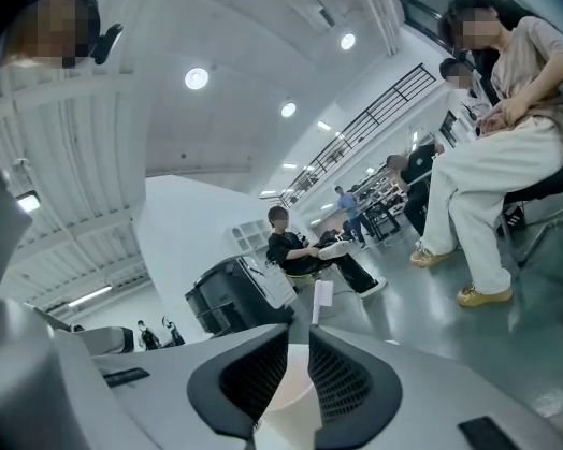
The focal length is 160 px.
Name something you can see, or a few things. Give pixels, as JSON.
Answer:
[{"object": "cup", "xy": [286, 398]}, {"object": "toothbrush", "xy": [322, 295]}]

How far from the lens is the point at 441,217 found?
47.7cm

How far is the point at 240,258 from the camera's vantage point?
5.989ft

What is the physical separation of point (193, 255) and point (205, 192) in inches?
61.60

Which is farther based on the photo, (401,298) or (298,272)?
(298,272)

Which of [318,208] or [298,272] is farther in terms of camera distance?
[318,208]

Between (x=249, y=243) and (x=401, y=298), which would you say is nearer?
(x=401, y=298)

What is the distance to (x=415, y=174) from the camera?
1443 mm

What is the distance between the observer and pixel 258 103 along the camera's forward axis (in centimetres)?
484.9

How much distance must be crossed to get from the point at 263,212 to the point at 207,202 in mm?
1381

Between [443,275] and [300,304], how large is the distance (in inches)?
80.79

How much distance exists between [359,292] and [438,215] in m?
1.03

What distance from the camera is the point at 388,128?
4.14 m

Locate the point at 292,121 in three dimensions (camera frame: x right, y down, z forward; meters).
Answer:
(0.358, -4.063, 5.915)

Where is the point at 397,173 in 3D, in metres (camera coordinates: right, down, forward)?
(1.378, -0.665, 1.660)

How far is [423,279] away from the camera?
881 mm

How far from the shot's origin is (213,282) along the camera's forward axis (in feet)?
5.17

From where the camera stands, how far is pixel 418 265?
682 millimetres
